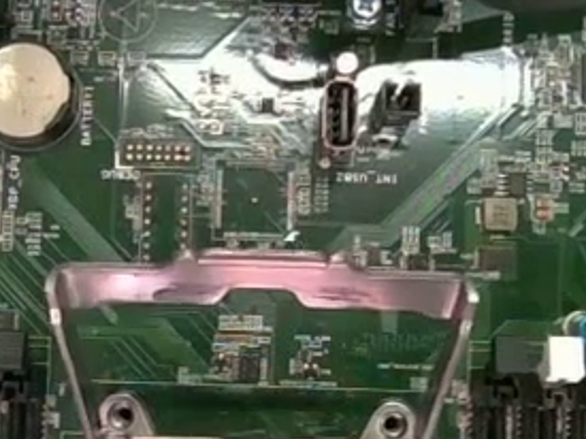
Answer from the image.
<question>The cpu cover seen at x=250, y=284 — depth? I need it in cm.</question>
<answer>about 17.6 cm</answer>
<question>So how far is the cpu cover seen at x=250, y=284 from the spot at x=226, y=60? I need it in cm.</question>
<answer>about 4.8 cm</answer>
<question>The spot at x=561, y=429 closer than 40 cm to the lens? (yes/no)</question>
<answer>yes</answer>
